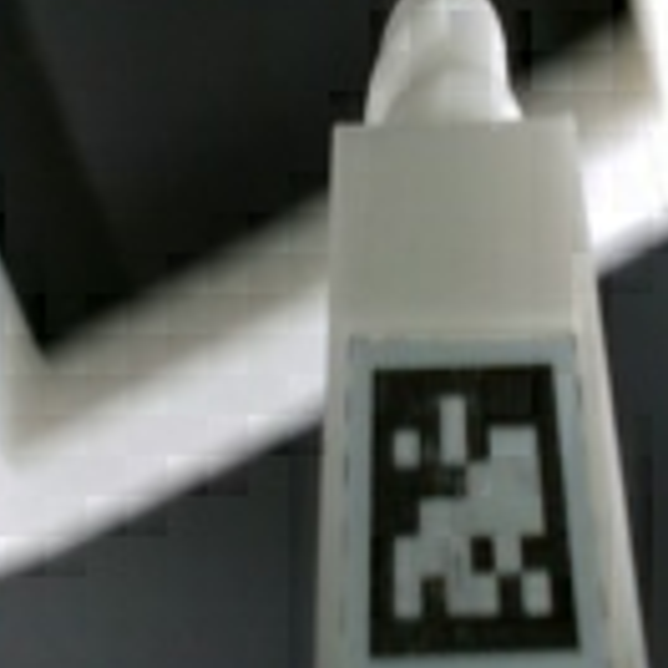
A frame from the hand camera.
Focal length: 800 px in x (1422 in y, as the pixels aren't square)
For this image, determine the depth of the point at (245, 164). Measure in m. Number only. 0.238
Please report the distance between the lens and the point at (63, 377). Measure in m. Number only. 0.242
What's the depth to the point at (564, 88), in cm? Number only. 21.7
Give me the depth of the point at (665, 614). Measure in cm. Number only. 28.4
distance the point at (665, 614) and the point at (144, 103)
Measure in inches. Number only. 8.1
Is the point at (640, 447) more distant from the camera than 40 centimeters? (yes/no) no
